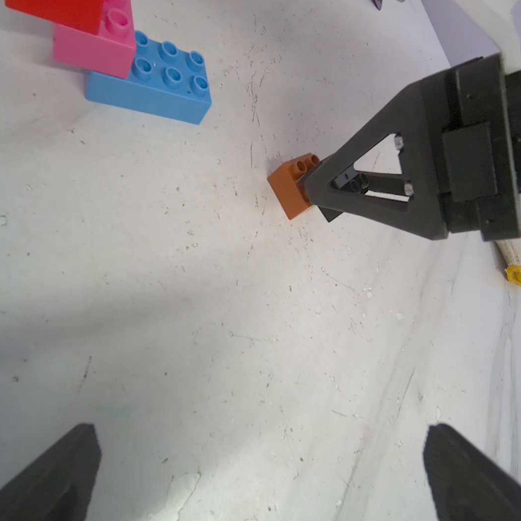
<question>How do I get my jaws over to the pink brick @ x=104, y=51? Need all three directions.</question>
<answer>0.072 m to the left; 0.096 m up; 0.108 m forward</answer>
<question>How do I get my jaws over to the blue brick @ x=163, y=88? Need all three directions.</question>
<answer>0.054 m to the left; 0.082 m up; 0.133 m forward</answer>
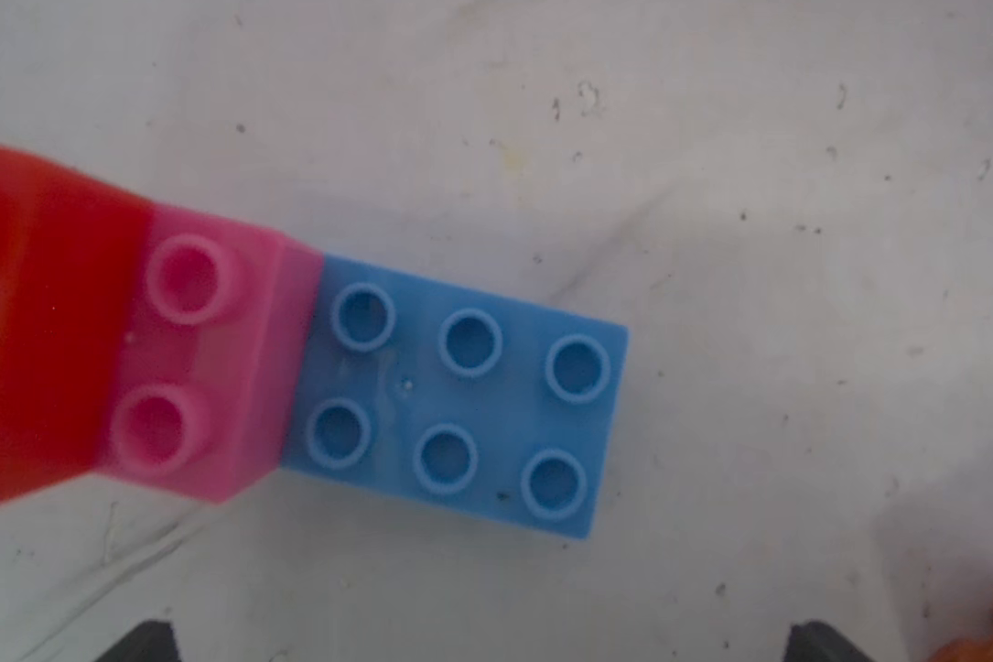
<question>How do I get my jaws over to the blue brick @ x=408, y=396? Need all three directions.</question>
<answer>0.012 m to the left; 0.036 m up; 0.015 m forward</answer>
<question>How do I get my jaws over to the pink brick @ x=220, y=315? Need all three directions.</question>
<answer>0.030 m to the left; 0.056 m up; 0.001 m back</answer>
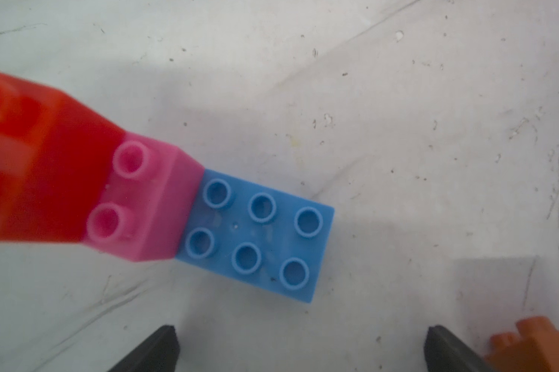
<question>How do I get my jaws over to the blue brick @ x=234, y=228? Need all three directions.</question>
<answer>0.024 m to the left; 0.041 m up; 0.010 m forward</answer>
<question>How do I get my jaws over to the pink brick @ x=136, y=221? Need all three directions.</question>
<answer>0.044 m to the left; 0.053 m up; 0.005 m back</answer>
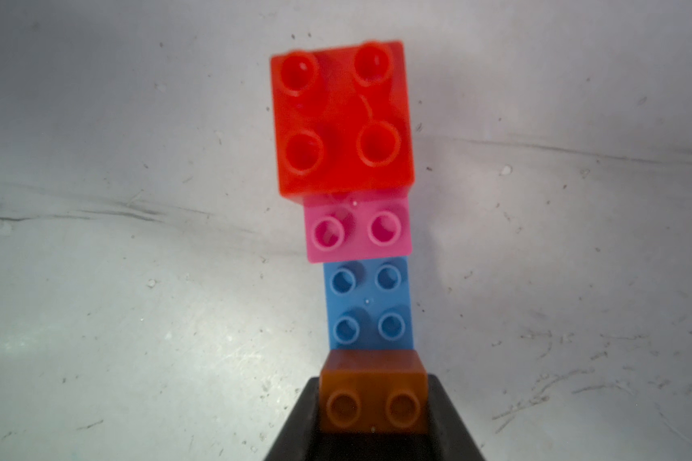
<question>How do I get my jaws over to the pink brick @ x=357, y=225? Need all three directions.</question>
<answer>0.004 m to the left; 0.056 m up; 0.008 m forward</answer>
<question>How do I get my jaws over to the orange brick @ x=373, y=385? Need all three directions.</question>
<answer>0.000 m to the right; 0.019 m up; 0.012 m back</answer>
